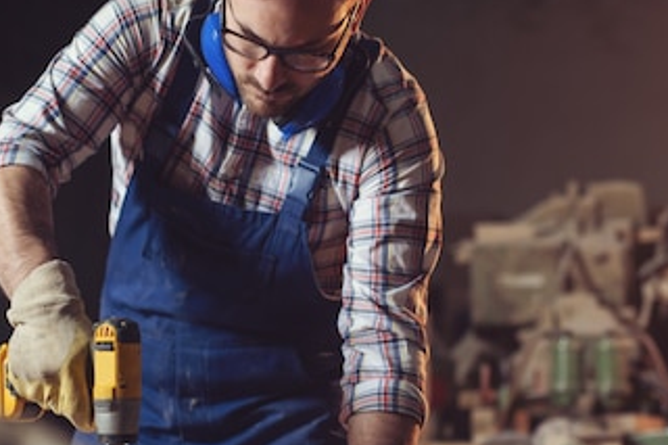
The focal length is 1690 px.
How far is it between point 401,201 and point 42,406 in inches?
26.3

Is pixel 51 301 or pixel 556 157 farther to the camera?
pixel 556 157

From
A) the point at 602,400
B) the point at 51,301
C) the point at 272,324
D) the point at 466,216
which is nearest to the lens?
the point at 51,301

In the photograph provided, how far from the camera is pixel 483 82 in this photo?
11.6 m

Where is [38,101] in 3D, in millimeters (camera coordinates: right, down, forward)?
(-443, -182, 2518)

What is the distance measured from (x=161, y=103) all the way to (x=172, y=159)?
0.10 metres

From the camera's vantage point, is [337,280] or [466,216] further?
[466,216]

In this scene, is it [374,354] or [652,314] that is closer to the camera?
[374,354]

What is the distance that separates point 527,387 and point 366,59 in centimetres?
313

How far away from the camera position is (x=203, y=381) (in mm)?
2619

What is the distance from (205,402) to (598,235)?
149 inches

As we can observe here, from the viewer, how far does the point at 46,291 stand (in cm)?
221

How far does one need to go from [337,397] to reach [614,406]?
2902 millimetres

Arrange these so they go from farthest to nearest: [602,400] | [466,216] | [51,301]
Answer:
[466,216]
[602,400]
[51,301]

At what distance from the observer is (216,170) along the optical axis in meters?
2.69

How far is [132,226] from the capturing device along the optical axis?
272cm

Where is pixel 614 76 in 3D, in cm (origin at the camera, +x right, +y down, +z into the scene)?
(187, -97, 1147)

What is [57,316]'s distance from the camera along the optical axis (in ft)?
7.12

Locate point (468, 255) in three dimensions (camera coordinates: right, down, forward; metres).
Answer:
(0.49, 0.12, 6.23)

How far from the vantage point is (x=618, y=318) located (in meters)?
5.83

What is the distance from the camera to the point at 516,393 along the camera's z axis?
5631 mm

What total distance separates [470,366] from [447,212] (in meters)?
5.44

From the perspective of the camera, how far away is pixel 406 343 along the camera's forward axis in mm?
2517
